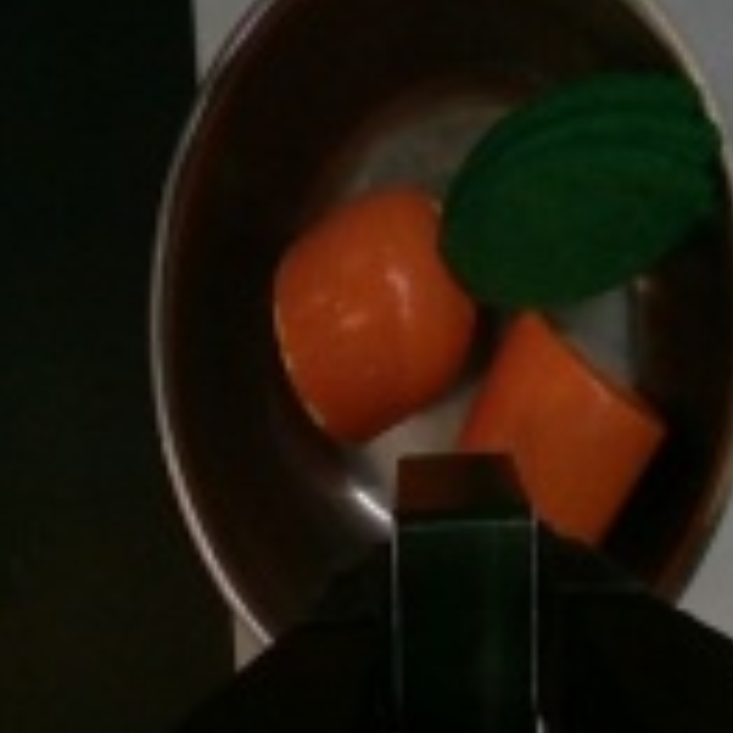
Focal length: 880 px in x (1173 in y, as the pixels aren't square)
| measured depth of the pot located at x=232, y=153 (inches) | 8.0 |
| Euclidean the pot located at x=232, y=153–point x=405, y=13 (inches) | 1.8 |
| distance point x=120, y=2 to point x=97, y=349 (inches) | 3.0 |
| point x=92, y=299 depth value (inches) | 10.4 |
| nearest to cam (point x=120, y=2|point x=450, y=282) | point x=450, y=282 |
